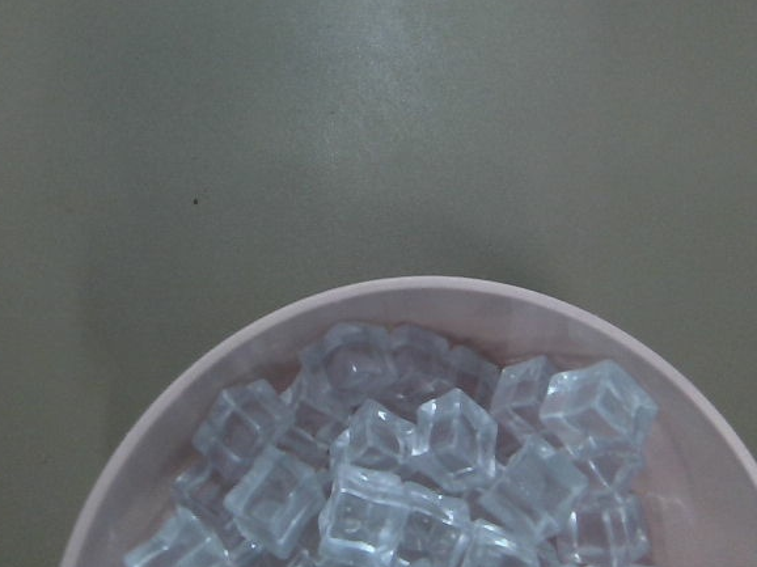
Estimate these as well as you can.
How wide must the gripper open to fit around the ice at [456, 431]? Tell me briefly. Approximately 2.6 centimeters.
What depth does the camera see the ice at [456, 431] at? Answer in a sentence. Its depth is about 20.1 centimeters.
How far into the scene is the pink bowl at [697, 489], counting from the camera? Tell me briefly. 18.4 centimeters.
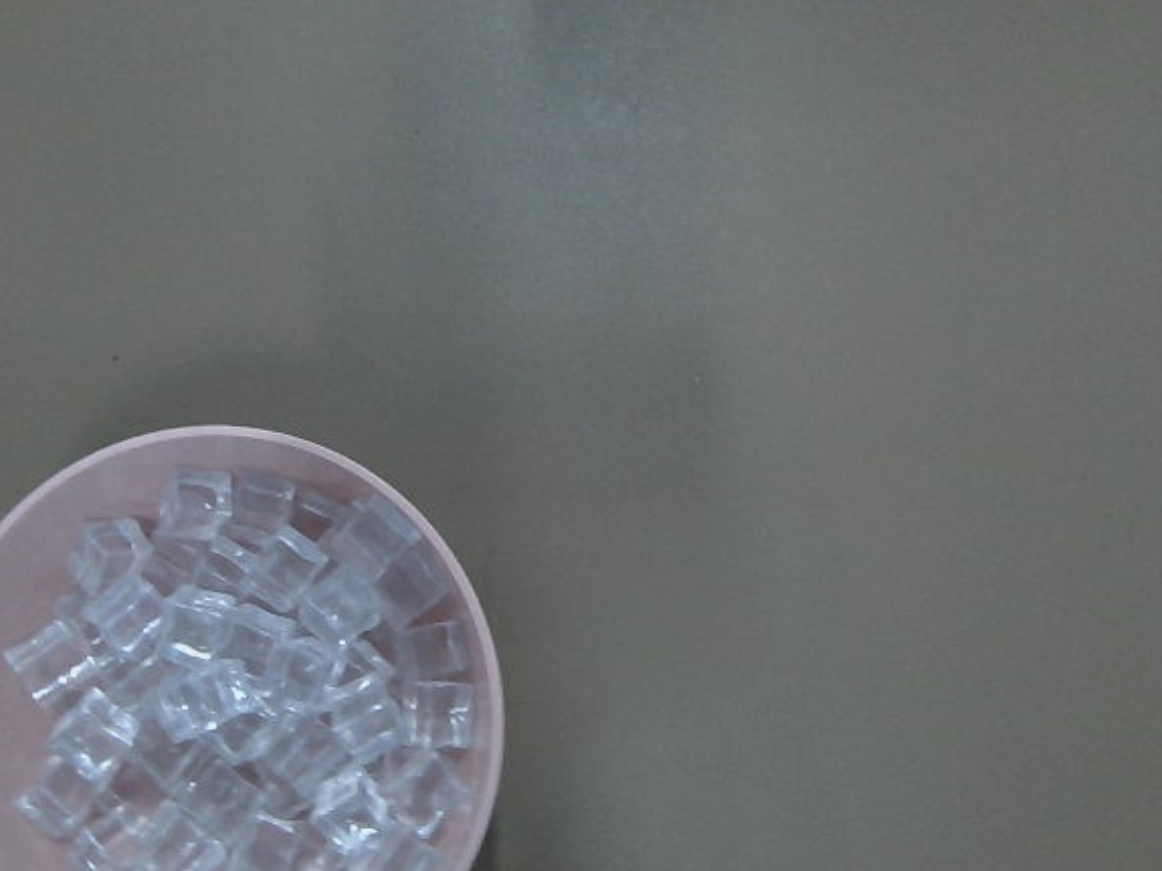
What depth does the camera see the ice at [199, 496] at? Answer in a sentence. Its depth is about 35.6 centimeters.
